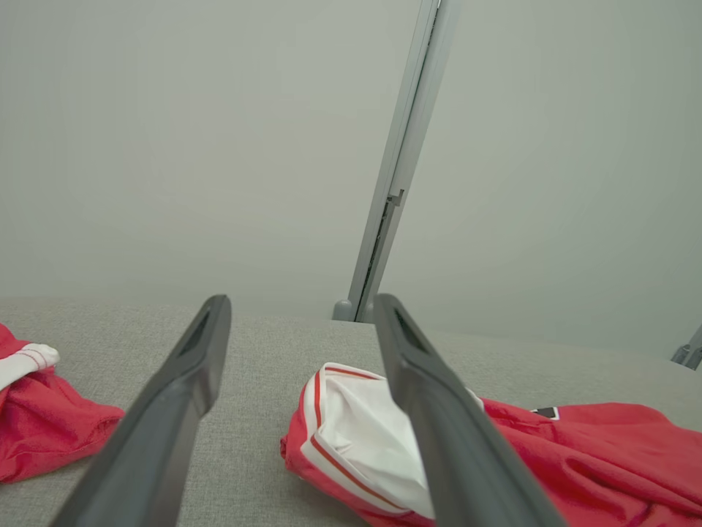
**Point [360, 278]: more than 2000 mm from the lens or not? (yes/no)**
no

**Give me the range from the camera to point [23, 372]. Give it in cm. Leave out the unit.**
20.5

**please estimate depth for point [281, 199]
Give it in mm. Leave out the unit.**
706

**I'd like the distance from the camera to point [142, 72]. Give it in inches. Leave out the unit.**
22.8

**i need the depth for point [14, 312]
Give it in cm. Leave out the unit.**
32.2

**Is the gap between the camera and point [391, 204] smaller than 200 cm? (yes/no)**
yes

